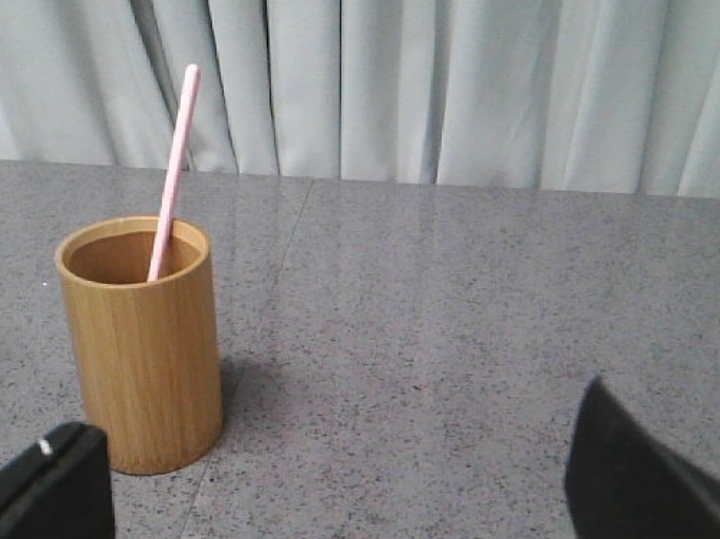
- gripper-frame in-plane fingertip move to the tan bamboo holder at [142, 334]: 0.10 meters to the left, 0.09 meters down.
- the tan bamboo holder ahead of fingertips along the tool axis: 0.23 meters.
